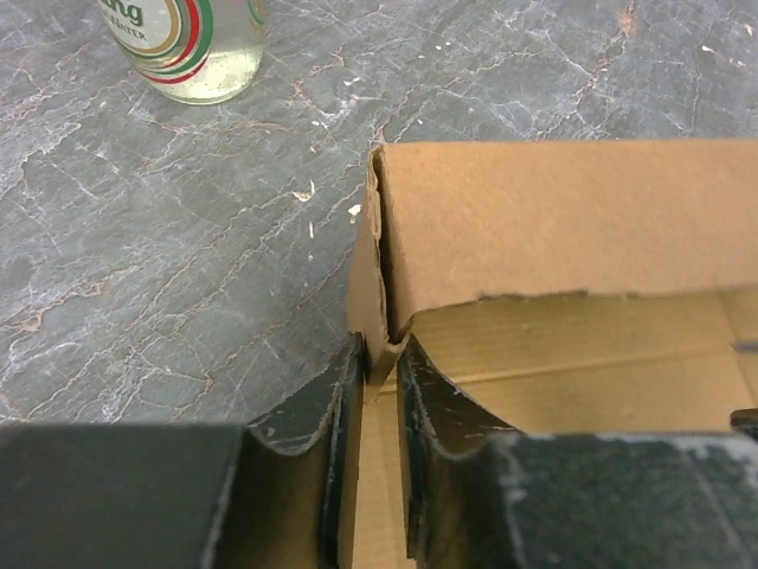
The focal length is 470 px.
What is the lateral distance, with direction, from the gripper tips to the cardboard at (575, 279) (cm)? right 4.6
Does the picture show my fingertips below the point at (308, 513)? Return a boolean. False
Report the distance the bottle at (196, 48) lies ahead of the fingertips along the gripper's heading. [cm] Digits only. 10.8
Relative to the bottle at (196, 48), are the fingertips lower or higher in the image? Lower
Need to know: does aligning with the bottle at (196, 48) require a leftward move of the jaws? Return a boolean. True
